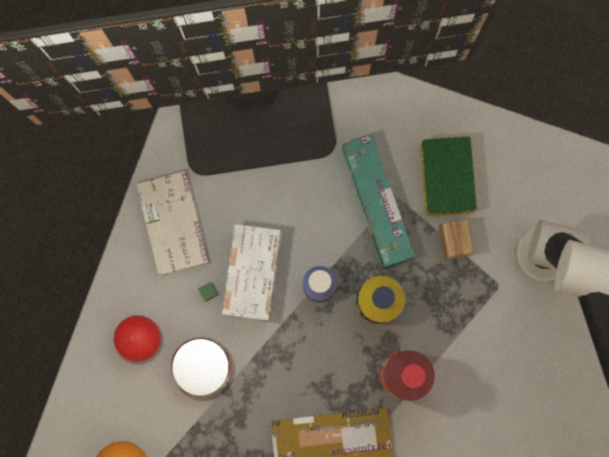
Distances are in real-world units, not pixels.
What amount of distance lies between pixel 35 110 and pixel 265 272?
0.377 meters

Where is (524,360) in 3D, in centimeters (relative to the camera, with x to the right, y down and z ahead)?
(31.7, 18.9, 154.4)

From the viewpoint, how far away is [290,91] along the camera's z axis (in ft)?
5.193

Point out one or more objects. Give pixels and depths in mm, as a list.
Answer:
- block (456, 239): 1519 mm

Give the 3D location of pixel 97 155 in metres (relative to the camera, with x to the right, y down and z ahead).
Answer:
(-0.433, -0.152, 2.249)

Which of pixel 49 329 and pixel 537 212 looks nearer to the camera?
pixel 537 212

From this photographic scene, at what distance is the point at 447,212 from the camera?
60.69 inches

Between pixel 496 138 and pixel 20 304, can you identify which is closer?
pixel 496 138

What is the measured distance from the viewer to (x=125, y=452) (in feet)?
4.825

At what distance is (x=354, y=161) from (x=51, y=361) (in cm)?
95.8

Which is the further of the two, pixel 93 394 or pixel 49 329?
pixel 49 329

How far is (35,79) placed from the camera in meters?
1.246

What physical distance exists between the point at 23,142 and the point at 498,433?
122.2 cm

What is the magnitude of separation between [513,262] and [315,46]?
481 mm

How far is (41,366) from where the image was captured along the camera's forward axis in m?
2.198

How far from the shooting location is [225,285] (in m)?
1.560

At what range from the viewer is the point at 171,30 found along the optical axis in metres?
1.147

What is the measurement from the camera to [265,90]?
1.462 meters
